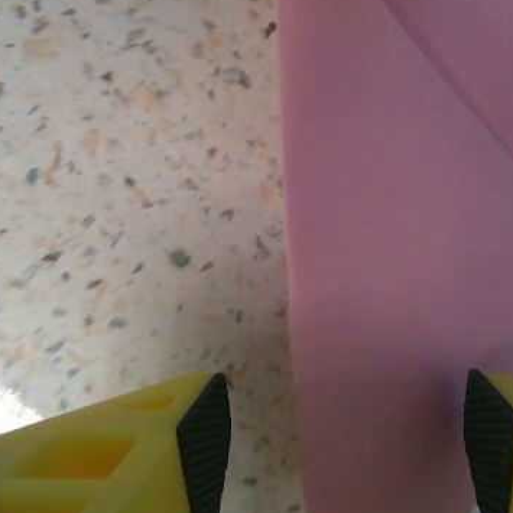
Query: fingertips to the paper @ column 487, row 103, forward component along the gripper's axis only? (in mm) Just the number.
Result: 46
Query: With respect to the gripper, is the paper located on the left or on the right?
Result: right
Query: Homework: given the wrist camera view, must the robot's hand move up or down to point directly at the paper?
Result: up
